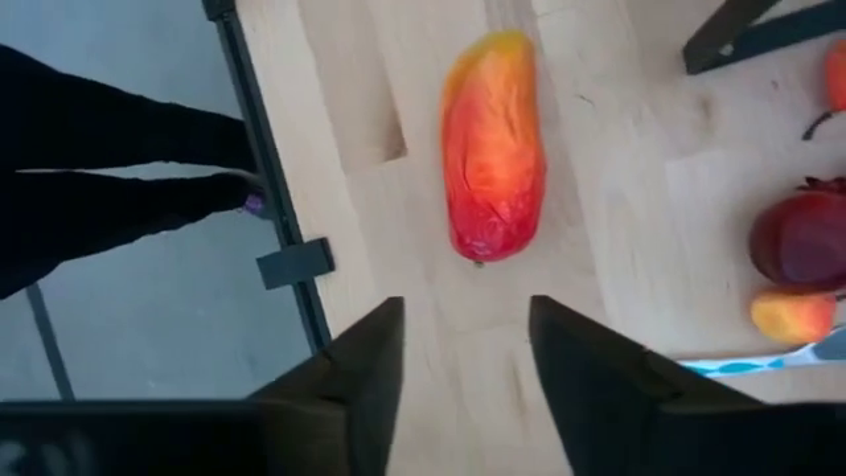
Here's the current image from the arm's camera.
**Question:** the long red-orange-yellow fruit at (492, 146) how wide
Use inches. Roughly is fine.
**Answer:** 2

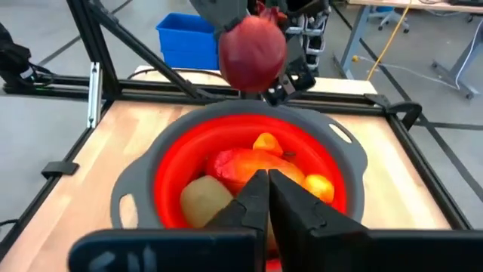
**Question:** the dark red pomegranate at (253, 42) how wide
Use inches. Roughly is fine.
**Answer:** 2

